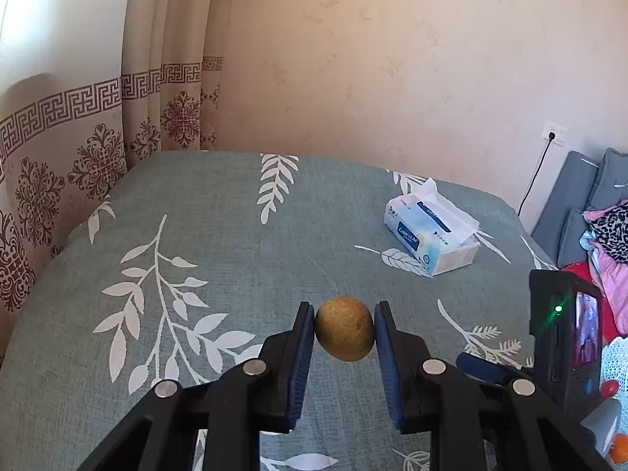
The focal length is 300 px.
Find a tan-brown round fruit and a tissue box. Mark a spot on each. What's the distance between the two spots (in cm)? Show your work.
Tan-brown round fruit: at (343, 320), depth ≈ 12.0 cm
Tissue box: at (423, 230), depth ≈ 39.5 cm
Gap across the image ≈ 11.6 cm
Depth gap = 39.5 - 12.0 = 27.5 cm
Total distance = sqrt(gap across the image^2 + depth gap^2) = sqrt(11.6^2 + 27.5^2) = 29.8 cm
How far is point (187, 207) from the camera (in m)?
0.39
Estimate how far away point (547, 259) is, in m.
0.49
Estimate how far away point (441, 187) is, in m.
0.58
